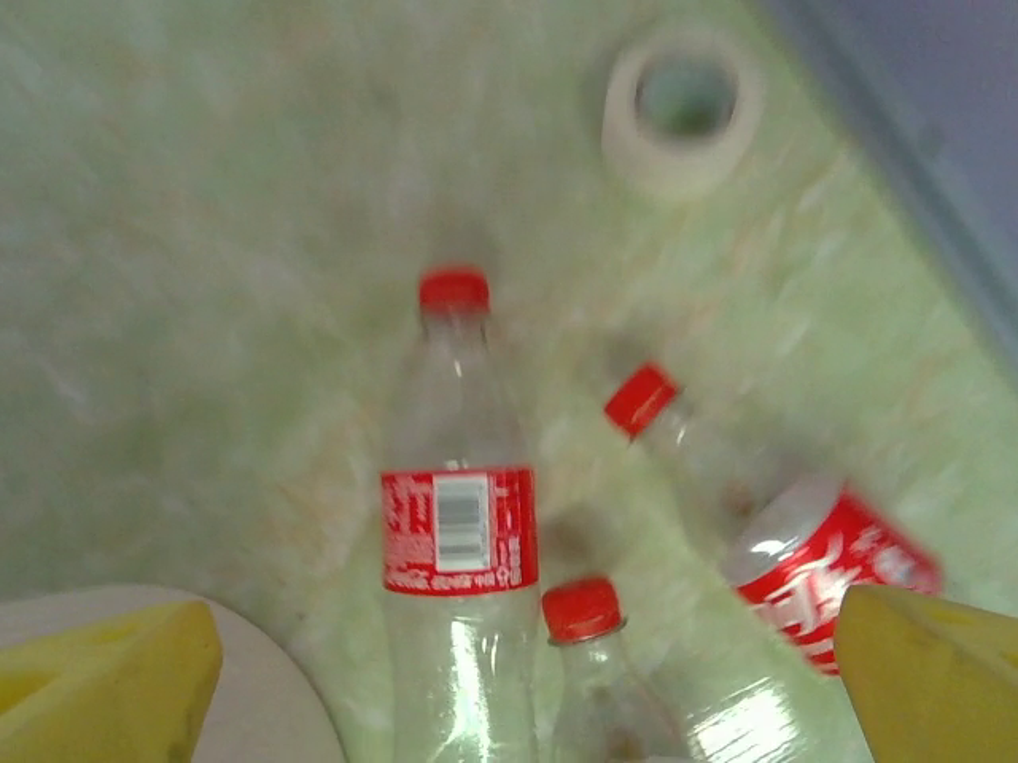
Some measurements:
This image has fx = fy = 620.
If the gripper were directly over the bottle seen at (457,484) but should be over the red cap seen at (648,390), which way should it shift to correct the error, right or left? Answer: right
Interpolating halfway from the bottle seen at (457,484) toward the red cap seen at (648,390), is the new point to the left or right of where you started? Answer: right
